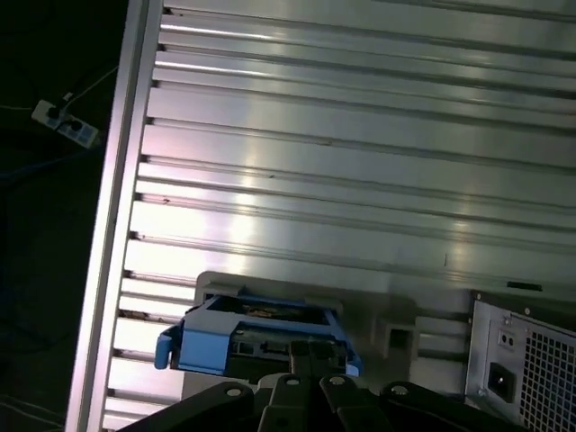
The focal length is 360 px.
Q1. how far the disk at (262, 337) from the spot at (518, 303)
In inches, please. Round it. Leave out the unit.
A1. 8

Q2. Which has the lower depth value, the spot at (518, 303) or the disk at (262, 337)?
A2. disk at (262, 337)

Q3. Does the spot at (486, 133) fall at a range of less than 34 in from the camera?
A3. yes

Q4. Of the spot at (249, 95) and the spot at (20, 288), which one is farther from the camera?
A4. spot at (20, 288)

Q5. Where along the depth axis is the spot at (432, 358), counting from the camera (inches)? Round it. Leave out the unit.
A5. 14

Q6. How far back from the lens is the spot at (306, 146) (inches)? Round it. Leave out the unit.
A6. 14

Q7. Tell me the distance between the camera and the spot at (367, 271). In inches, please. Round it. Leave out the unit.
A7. 14

